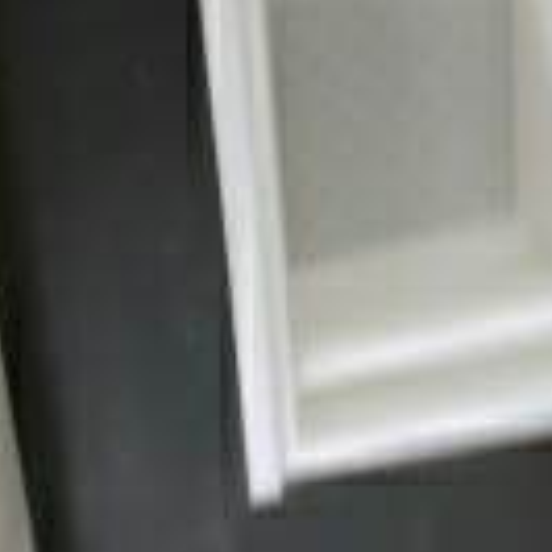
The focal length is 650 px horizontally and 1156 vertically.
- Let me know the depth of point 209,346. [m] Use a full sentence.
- The distance from the camera to point 209,346 is 0.187 m.
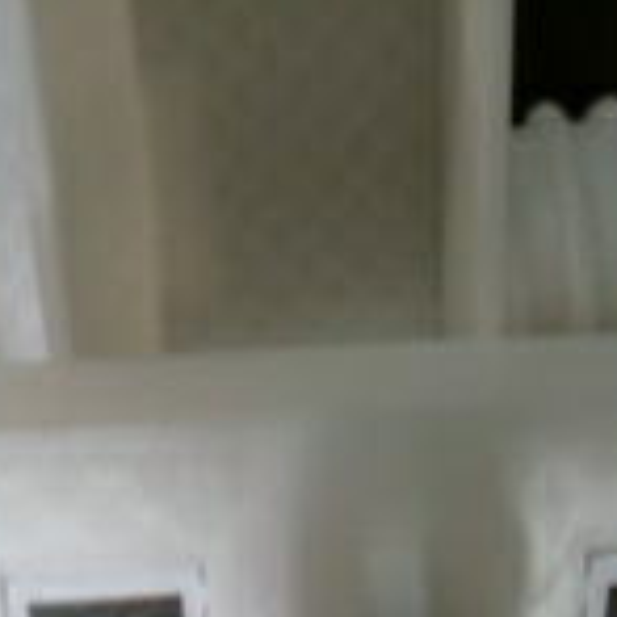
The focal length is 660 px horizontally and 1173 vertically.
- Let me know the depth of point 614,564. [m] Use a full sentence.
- The distance from the camera to point 614,564 is 0.074 m.
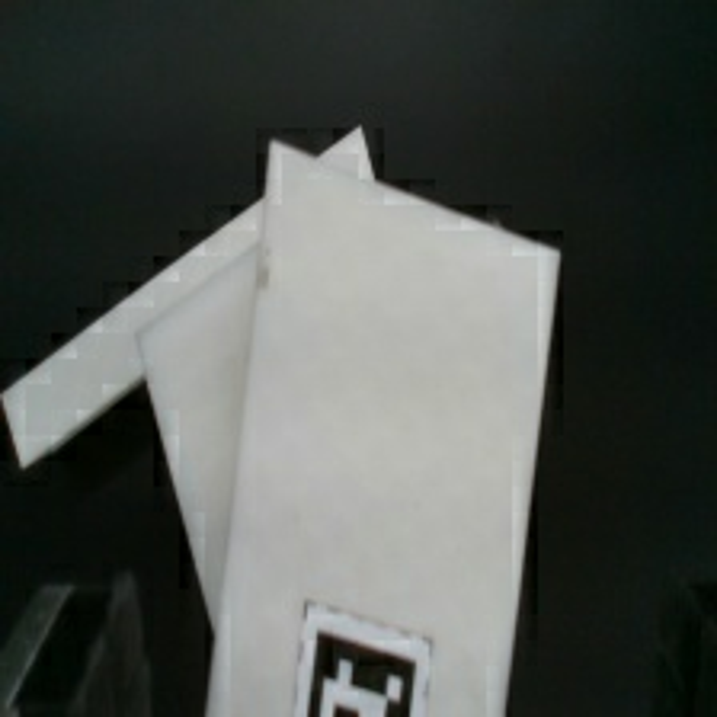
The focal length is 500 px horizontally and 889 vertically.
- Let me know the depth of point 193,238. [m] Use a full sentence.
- The distance from the camera to point 193,238 is 0.256 m.
